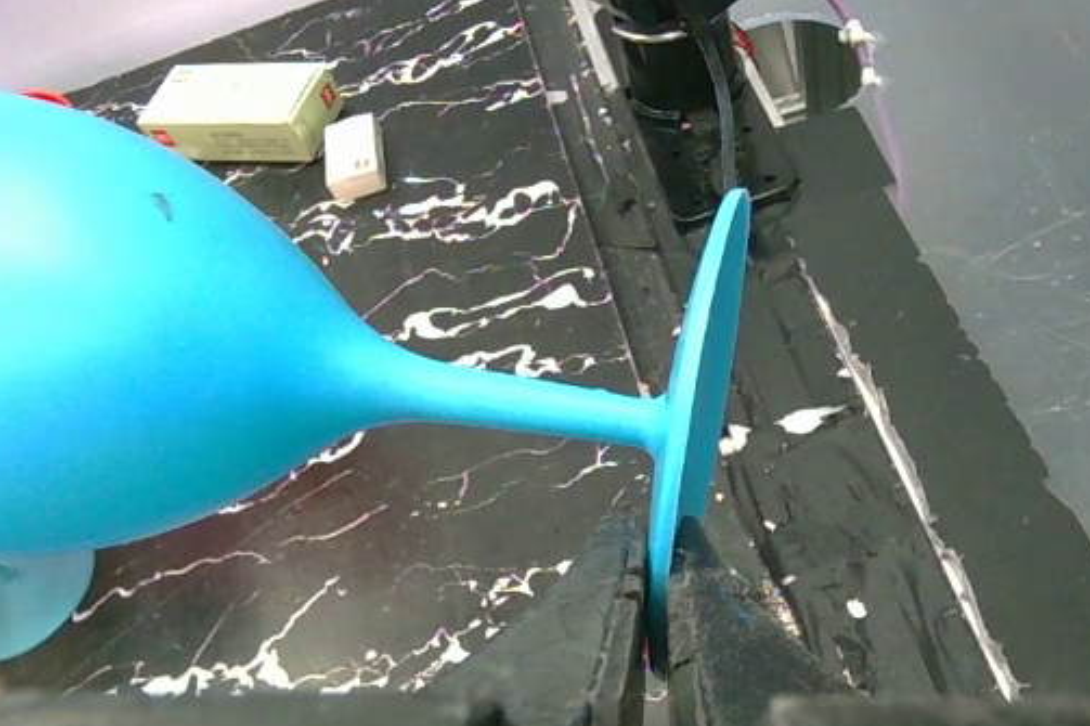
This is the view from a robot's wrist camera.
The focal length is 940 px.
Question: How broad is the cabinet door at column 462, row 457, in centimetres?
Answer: cabinet door not found

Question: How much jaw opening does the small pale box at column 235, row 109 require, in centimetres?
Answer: 6.2 cm

